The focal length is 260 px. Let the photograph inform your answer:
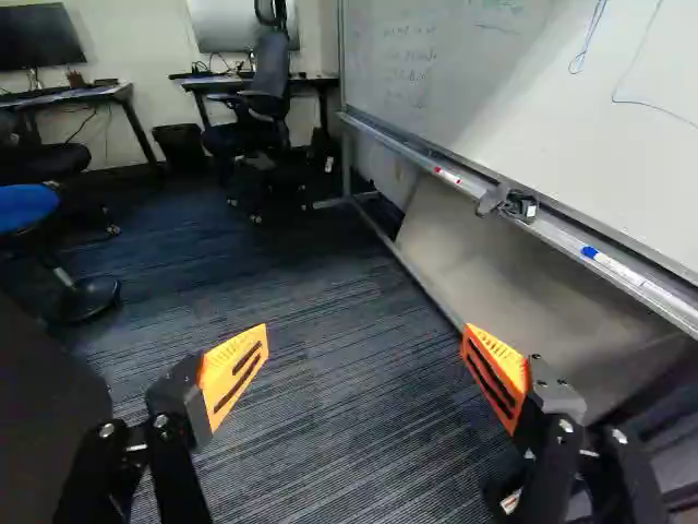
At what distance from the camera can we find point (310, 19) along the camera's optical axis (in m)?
2.276

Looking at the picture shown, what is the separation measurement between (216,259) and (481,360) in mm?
1669

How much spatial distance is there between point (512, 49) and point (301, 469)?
128.9 cm

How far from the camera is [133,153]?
239.3 cm

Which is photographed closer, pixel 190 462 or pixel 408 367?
pixel 190 462

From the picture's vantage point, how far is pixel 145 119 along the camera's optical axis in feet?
7.443

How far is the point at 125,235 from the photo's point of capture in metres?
1.706

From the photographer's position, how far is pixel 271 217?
190.8cm

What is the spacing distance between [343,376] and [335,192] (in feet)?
5.406

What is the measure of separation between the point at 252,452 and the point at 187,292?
2.908 ft

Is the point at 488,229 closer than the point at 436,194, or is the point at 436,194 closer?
the point at 488,229

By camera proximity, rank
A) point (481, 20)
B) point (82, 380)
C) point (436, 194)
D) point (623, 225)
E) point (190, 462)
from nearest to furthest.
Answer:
point (190, 462) → point (623, 225) → point (481, 20) → point (82, 380) → point (436, 194)

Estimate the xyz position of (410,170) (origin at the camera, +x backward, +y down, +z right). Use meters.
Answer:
(-1.607, -0.629, 0.327)

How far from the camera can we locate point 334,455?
0.832 metres

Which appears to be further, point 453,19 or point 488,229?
point 488,229

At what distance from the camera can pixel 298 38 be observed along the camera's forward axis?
89.50 inches

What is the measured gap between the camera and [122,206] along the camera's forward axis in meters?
1.992

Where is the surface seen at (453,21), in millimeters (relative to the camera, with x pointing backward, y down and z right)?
(-733, -726, 276)

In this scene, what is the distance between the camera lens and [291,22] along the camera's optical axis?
7.080ft

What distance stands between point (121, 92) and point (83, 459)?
278.0 centimetres

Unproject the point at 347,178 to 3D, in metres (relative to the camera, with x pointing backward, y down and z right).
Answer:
(-1.870, -0.676, -0.077)

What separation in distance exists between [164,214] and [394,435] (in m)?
2.124

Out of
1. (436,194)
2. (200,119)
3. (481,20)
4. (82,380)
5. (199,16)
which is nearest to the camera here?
(481,20)
